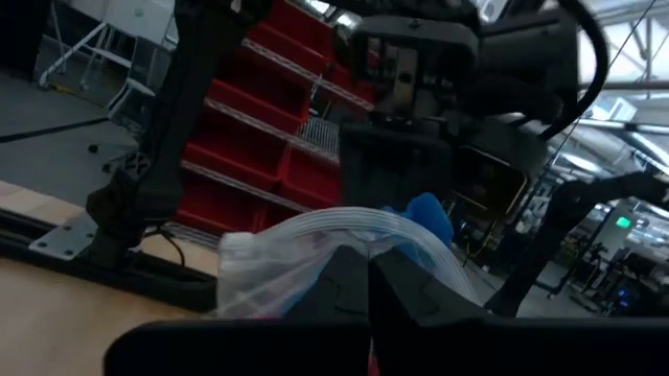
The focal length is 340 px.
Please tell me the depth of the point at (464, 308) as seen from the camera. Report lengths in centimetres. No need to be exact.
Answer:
6 cm.
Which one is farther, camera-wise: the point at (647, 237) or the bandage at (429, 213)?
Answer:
The point at (647, 237).
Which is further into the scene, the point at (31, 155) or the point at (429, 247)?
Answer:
The point at (31, 155).
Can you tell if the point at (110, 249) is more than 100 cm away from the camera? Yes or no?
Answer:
No.
